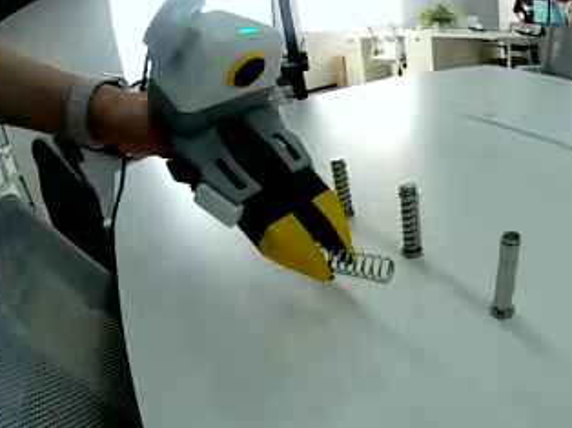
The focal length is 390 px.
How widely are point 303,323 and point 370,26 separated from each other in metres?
5.064

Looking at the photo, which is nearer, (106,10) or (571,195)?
(571,195)

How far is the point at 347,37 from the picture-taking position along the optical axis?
14.883 ft

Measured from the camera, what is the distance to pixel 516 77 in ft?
2.814

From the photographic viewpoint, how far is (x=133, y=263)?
1.282 ft

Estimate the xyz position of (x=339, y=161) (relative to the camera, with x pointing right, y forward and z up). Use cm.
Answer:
(4.6, 34.0, 4.7)

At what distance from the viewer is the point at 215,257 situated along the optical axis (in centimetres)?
35.6

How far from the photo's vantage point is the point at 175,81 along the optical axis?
20.8cm

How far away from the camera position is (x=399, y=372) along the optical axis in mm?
195

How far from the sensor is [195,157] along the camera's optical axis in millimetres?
230

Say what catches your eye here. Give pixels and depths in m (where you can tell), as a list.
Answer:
- bare pin (507, 274): 0.193 m
- spring (361, 266)

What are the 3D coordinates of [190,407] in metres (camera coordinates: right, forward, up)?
(-0.063, 0.210, -0.113)

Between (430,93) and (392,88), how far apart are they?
4.58 inches

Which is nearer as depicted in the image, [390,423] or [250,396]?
[390,423]

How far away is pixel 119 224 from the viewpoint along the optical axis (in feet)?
1.661

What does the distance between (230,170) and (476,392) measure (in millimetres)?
190

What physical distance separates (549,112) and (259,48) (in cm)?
59.8
